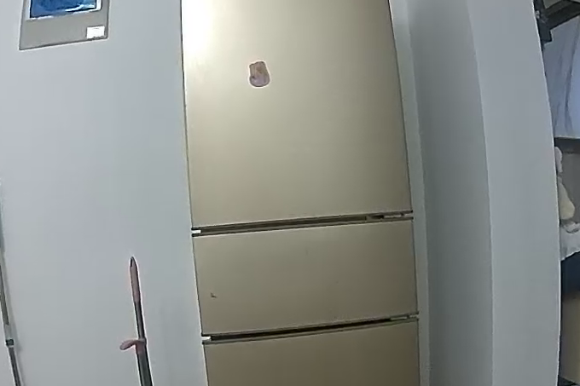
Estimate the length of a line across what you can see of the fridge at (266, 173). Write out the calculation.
Physical size ≈ 51.2 cm
Edge pixels: (189, 179), (407, 163)
Size in the image = √((407 - 189)² + (179 - 163)²) = 219 px
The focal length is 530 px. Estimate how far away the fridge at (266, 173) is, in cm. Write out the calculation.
Depth = focal length × physical size / size in the image = 530 × 51.2 / 219 = 123.9 cm
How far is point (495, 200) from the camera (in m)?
1.340
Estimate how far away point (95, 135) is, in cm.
158.0
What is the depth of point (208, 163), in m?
1.151
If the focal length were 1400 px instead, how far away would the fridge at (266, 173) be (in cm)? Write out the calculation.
Depth = focal length × physical size / size in the image = 1400 × 51.2 / 219 = 327.3 cm
